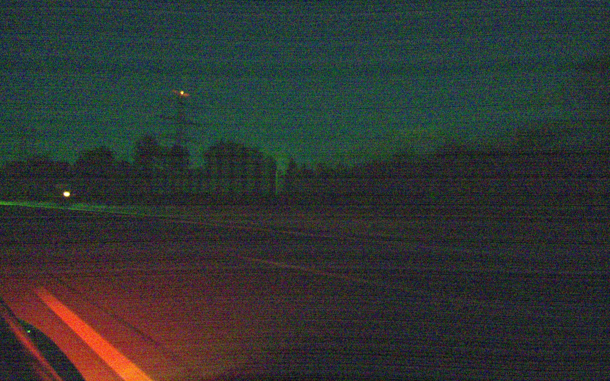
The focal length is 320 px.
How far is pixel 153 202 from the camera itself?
69.8ft

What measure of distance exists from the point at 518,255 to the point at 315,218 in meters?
6.61

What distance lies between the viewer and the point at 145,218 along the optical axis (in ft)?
59.5

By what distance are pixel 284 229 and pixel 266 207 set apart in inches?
85.7

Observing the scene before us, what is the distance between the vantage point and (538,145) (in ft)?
84.0

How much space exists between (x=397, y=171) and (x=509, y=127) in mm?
10438

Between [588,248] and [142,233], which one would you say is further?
[142,233]

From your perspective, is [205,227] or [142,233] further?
[205,227]

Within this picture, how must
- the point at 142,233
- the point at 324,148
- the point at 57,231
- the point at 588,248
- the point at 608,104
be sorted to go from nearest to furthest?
the point at 588,248
the point at 142,233
the point at 57,231
the point at 608,104
the point at 324,148

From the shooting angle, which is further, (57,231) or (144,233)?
(57,231)

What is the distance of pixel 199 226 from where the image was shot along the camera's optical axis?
1334 cm

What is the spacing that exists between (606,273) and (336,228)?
22.9ft

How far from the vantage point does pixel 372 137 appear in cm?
3470

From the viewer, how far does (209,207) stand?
16.5 metres

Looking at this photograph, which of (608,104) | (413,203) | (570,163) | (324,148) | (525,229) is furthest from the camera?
(324,148)

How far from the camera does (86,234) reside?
11556mm

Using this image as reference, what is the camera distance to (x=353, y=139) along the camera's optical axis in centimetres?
3585

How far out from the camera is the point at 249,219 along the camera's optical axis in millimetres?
14238

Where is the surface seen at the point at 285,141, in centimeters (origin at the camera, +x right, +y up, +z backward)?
(-191, 608, -4152)

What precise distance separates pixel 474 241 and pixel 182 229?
10.2 m

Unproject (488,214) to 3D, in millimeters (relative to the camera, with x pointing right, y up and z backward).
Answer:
(4866, -625, -8198)

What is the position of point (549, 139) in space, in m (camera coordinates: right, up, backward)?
(20.11, 3.91, -25.59)

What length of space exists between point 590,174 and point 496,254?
960 inches
